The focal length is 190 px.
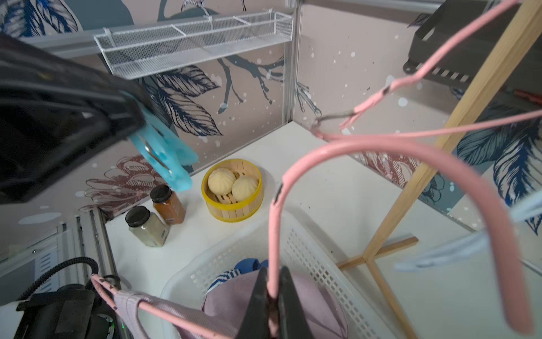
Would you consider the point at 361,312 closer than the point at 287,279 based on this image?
No

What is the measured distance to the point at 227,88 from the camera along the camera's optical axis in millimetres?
623

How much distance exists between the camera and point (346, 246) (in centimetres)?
46.2

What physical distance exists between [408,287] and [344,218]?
0.181m

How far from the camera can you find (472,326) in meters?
0.360

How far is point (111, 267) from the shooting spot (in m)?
0.434

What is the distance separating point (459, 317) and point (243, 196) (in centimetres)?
49.8

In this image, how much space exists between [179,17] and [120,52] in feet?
0.535

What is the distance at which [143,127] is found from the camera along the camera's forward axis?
0.314ft

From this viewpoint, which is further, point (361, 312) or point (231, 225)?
point (231, 225)

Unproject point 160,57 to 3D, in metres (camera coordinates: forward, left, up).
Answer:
(0.415, 0.243, 0.223)

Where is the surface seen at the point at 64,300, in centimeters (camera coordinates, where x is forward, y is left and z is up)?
(27.7, 30.2, -18.1)

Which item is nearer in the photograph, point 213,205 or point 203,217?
point 213,205

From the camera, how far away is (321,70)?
66.8cm

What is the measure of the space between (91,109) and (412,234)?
0.618 metres

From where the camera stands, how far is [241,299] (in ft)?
0.933

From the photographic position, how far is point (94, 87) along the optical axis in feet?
0.270

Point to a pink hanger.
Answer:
(274, 228)
